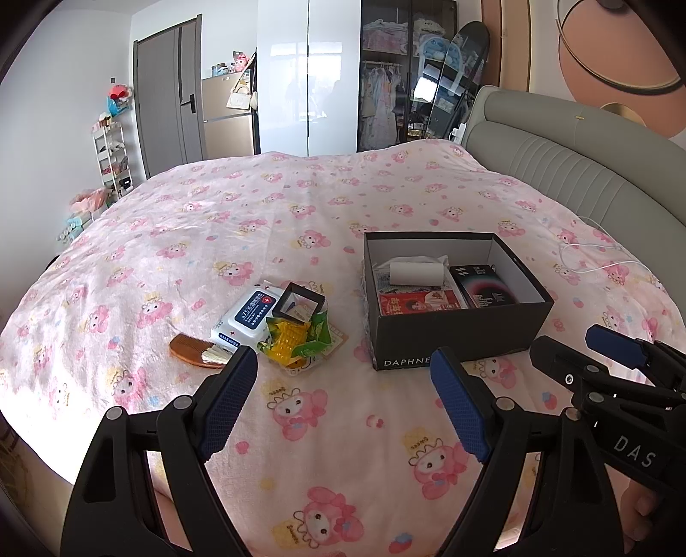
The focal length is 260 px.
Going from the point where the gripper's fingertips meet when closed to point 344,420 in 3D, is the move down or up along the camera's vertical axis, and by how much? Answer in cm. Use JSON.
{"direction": "down", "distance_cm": 14.6}

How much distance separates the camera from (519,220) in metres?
0.64

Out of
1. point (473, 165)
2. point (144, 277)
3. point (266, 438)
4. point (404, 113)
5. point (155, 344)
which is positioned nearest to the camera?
point (266, 438)

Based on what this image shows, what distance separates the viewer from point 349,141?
188.9cm

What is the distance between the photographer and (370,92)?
166.5 centimetres

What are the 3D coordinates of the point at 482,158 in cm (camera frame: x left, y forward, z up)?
(-71.5, 109.4, 60.9)

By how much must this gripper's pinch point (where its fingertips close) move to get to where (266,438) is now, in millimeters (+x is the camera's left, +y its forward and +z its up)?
(91, 137, -159)

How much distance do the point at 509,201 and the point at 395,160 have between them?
623 millimetres

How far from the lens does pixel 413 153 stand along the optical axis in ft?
3.75

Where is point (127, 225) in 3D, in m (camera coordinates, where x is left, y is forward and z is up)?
(0.769, 0.700, 0.190)

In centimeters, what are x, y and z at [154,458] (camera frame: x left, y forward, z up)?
(24.4, 21.5, -23.5)

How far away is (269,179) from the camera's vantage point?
3.185 ft

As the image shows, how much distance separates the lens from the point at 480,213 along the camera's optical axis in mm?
696

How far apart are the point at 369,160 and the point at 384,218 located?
2.037ft

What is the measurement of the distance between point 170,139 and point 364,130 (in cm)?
205.2

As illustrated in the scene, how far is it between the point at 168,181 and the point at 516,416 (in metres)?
1.43

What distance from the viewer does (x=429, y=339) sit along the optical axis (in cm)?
34.7

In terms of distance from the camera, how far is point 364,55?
1.53 metres

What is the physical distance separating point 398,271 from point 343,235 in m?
0.25

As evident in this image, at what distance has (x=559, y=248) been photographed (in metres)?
0.53

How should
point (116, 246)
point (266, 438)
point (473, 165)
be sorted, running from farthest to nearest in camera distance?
point (473, 165)
point (116, 246)
point (266, 438)

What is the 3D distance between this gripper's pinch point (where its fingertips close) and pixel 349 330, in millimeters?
303

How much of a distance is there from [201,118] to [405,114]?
1947 millimetres

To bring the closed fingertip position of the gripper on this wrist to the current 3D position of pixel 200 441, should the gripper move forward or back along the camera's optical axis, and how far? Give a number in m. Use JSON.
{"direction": "back", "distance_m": 0.071}

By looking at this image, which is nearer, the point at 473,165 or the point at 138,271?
the point at 138,271

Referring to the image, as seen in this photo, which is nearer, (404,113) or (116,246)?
(116,246)

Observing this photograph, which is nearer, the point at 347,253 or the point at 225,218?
the point at 347,253
